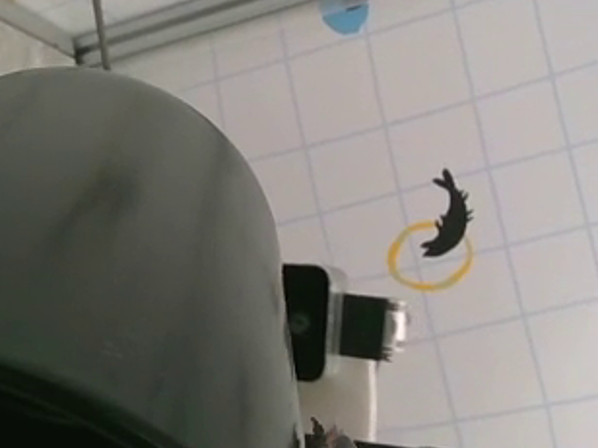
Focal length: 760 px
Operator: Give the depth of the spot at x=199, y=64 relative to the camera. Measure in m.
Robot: About 0.797 m
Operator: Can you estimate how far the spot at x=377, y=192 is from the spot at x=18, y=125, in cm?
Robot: About 65.9 cm
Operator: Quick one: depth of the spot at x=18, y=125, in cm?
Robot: About 10.0 cm
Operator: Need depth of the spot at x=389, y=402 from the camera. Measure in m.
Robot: About 0.735 m
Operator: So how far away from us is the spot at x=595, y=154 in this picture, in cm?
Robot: About 70.6 cm
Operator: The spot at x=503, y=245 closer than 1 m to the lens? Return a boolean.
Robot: True
